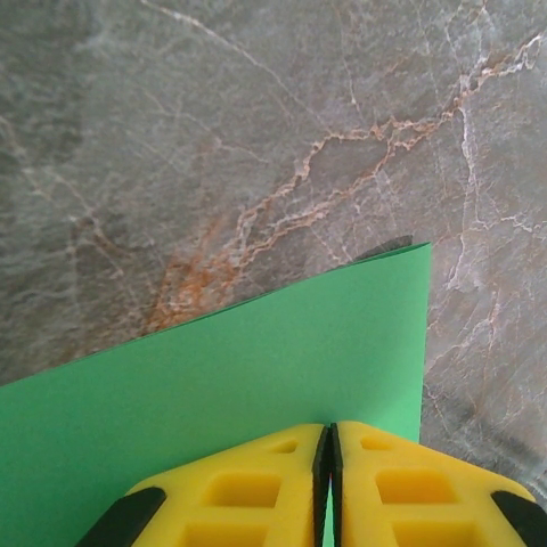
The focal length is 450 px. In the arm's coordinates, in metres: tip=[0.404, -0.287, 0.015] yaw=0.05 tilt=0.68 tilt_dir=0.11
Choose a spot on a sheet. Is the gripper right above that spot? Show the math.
Sheet: pixel (223, 365)
Spot straight below the gripper: (325, 440)
Offset right in the picture ≈ -0.020 m
Offset up in the picture ≈ 0.029 m
Picture right, in the arm's axes = (cos(yaw), sin(yaw)) = (cos(0.05), sin(0.05)) = (0.999, 0.050)
Picture up, in the arm's axes = (-sin(yaw), cos(yaw)) = (-0.050, 0.999)
Move = offset right * picture right + offset up * picture up = -0.020 * (0.999, 0.050) + 0.029 * (-0.050, 0.999) = (-0.021, 0.028) m
New position = tip + move = (0.404, -0.287) + (-0.021, 0.028) = (0.383, -0.259) m
Distance to move = sqrt((-0.021)^2 + 0.028^2) = 0.035 m
Lined up (within 0.02 m)? 0.035 >= 0.02, so no
